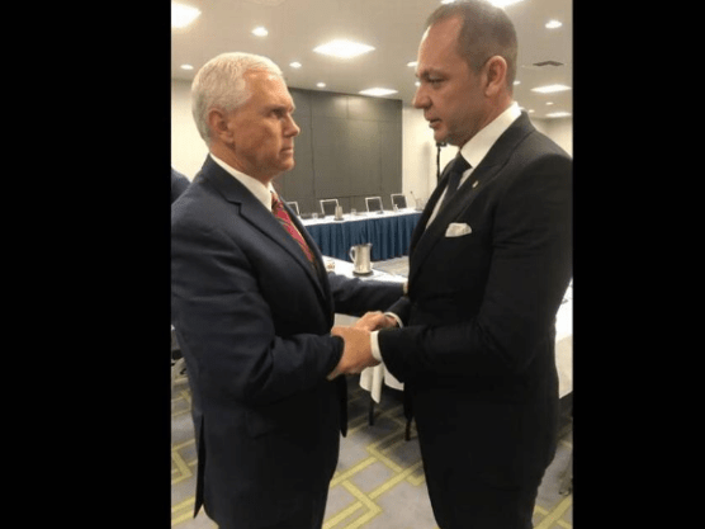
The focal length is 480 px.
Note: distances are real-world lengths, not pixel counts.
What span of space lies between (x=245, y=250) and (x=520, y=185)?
0.58 metres

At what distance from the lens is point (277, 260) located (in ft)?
3.50

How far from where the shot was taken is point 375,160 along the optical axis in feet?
39.4

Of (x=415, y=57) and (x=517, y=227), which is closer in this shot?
(x=517, y=227)

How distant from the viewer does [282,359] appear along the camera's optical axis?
1007 millimetres

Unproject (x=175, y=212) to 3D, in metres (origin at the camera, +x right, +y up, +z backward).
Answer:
(-0.39, 0.12, -1.06)

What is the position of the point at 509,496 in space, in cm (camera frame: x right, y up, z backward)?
(36, -53, -110)

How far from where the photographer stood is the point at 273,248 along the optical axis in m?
1.08

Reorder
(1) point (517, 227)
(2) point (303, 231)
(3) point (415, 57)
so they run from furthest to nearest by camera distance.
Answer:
(3) point (415, 57), (2) point (303, 231), (1) point (517, 227)

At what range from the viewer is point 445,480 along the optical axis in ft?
3.79

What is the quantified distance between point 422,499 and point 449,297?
1.63m

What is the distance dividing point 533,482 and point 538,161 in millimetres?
739

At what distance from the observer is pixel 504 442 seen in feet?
3.50

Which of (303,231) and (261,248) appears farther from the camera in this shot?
(303,231)

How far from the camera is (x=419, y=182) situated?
44.0ft

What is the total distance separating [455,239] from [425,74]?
0.37 meters

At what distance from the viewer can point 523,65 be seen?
781 centimetres

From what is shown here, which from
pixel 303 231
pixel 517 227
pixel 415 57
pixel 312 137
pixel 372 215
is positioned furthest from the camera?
pixel 312 137

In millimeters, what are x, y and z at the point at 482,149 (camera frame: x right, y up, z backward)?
(291, 258, -1069)

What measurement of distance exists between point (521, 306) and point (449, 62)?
20.7 inches

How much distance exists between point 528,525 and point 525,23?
5721mm

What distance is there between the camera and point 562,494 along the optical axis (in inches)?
91.2

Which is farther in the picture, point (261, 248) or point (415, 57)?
point (415, 57)
